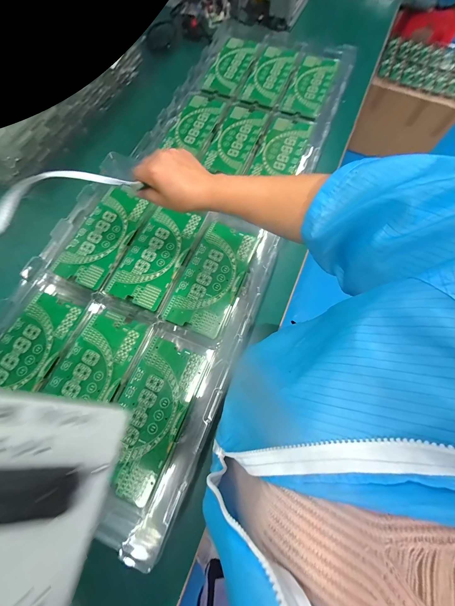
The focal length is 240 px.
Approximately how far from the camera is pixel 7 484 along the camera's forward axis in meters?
0.126

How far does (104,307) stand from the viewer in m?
0.490

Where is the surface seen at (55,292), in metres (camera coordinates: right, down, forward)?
(-0.358, -0.021, 0.508)

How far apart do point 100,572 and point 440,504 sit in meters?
0.602

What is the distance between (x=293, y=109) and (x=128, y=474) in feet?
3.071

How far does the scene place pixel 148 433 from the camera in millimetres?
405

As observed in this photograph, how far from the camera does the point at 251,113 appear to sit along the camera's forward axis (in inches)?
26.34

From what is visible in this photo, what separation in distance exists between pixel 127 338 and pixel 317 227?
0.378 meters

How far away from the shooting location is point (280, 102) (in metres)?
0.698

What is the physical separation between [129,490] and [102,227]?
19.40 inches

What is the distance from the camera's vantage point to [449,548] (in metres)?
0.121

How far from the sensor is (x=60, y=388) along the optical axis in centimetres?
41.9

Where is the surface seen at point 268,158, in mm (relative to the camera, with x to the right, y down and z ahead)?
(106, -378, 637)

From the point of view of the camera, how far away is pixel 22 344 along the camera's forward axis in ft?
1.478

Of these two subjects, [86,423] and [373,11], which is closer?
[86,423]

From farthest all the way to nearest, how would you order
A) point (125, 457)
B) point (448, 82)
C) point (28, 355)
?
point (448, 82) → point (28, 355) → point (125, 457)

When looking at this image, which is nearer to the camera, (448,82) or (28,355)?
(28,355)

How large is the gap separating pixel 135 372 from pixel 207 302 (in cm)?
18.2

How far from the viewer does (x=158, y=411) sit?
0.418 metres

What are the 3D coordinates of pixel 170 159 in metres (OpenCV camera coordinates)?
(-0.074, -0.189, 0.321)

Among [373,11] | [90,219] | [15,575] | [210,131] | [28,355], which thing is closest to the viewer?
[15,575]

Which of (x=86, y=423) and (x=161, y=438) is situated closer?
(x=86, y=423)

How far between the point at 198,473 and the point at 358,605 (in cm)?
31.6
